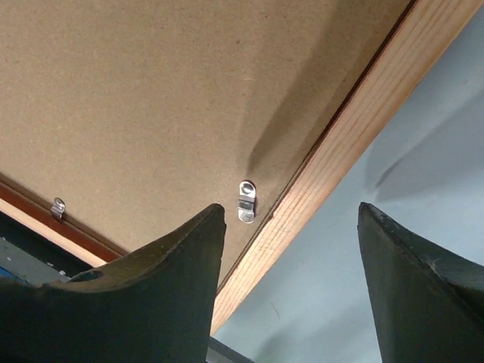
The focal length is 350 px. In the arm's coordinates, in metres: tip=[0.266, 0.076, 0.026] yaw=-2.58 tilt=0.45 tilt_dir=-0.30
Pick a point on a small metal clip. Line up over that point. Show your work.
Small metal clip: pixel (247, 188)
Going straight down, the gripper lands at: (290, 210)
Offset right in the image ≈ -0.023 m
Offset up in the image ≈ 0.003 m
Image right, in the arm's axes = (cos(yaw), sin(yaw)) = (cos(-2.58), sin(-2.58)) = (-0.846, -0.533)
Image up, in the arm's axes = (-sin(yaw), cos(yaw)) = (0.533, -0.846)
Move = offset right * image right + offset up * image up = -0.023 * (-0.846, -0.533) + 0.003 * (0.533, -0.846) = (0.021, 0.010) m
Goal = tip + move = (0.266, 0.076) + (0.021, 0.010) = (0.287, 0.086) m
Distance to move = sqrt(0.021^2 + 0.010^2) = 0.023 m
Lined up before moving (within 0.02 m)? 0.023 >= 0.02, so no
